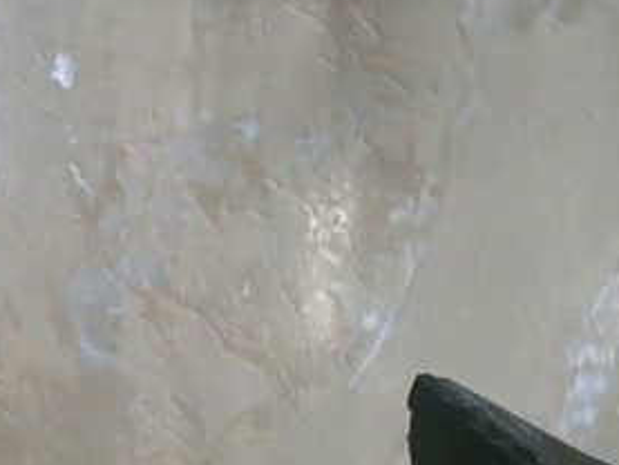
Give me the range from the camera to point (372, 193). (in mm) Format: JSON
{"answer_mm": 281}
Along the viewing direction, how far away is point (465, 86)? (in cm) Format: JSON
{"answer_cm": 27}
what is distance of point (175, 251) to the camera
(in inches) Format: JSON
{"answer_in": 11}
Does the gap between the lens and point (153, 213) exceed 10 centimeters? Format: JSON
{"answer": true}
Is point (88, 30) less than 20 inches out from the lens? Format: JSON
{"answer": true}
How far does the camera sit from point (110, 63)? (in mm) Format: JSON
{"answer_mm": 266}
